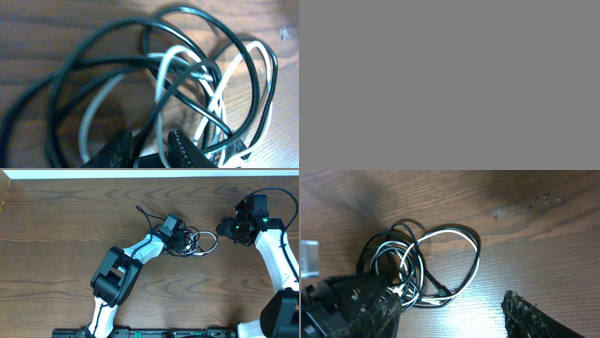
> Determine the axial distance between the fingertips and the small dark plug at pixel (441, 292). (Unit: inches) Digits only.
4.7
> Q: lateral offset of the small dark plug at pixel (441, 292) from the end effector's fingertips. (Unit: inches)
left: 0.5
